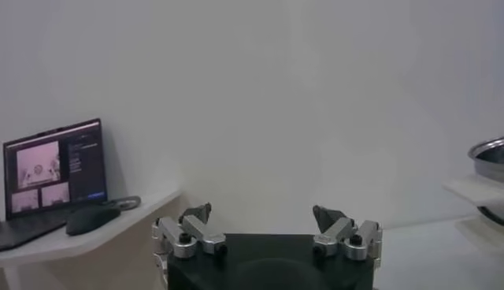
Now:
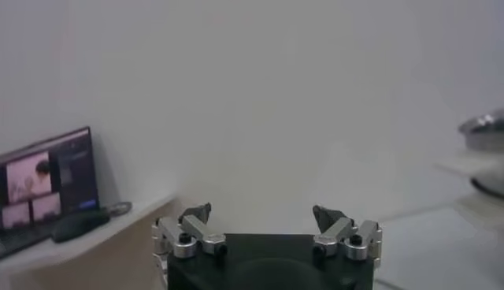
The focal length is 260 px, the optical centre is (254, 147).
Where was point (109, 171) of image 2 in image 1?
[117, 163]
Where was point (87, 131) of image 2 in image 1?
[98, 123]
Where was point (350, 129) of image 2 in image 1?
[357, 137]
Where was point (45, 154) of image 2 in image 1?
[55, 143]
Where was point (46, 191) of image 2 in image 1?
[55, 179]
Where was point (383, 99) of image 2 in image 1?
[393, 110]
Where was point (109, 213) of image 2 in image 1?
[118, 207]
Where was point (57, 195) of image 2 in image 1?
[65, 183]
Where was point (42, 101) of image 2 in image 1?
[53, 90]
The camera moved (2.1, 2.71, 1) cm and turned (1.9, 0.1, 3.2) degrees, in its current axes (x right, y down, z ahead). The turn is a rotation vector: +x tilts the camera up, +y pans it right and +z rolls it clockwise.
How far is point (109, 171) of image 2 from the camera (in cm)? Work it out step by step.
In image 1: (117, 163)
Lens distortion: small
Without the rotation = (117, 163) rotated by (-1.9, -0.1, -3.2) degrees = (117, 179)
Disparity in x = 117 - 109 = 8 px, too small to triangulate
Depth by eye: about 79.0 cm
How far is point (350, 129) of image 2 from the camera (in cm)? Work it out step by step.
In image 1: (357, 137)
Lens distortion: small
Without the rotation = (357, 137) rotated by (-1.9, -0.1, -3.2) degrees = (356, 140)
Disparity in y = 140 - 129 = 11 px
Pixels from centre = 140 - 147 = -7 px
Depth = (focal length * move down - pixels from centre * move ahead) / disparity = (260 * 2.71 - (-7) * 1) / 11 = (704.6 - (-7)) / 11 = 711.6 / 11 = 64.7 cm
